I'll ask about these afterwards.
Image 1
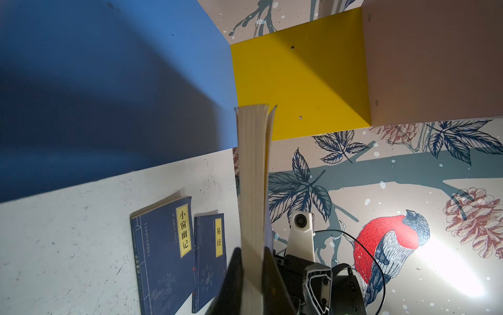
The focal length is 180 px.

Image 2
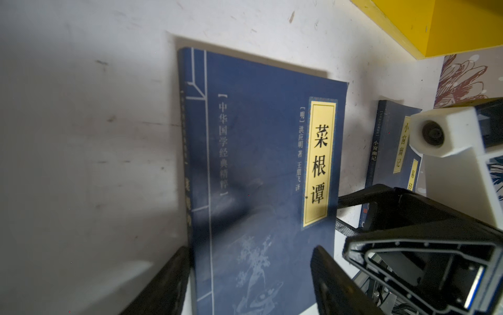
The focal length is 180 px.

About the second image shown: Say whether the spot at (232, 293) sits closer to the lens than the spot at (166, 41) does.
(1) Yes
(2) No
2
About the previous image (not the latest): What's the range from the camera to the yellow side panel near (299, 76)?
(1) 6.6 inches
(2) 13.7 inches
2
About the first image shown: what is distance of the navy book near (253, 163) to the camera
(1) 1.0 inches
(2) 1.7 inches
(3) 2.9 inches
3
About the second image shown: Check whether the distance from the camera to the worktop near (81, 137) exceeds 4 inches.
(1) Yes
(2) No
2
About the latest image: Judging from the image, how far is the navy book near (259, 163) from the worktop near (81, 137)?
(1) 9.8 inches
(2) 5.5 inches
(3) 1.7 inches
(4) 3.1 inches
4
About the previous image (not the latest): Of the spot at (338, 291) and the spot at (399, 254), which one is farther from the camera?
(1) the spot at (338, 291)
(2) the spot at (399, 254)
2
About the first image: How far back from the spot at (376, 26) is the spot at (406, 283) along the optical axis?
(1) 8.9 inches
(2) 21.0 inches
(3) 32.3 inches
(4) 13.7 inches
4
